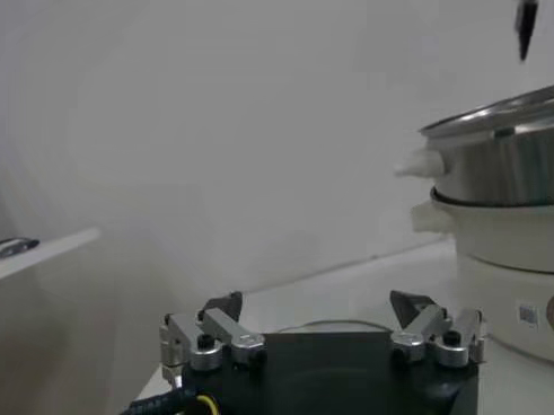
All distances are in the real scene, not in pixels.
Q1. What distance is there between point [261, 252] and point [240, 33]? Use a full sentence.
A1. The distance from point [261, 252] to point [240, 33] is 39.1 cm.

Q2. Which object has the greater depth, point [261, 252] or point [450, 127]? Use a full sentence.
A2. Checking point [261, 252] against point [450, 127], the farther from the camera turns out to be point [261, 252].

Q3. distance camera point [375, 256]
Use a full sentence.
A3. Point [375, 256] appears at a camera distance of 68.7 cm.

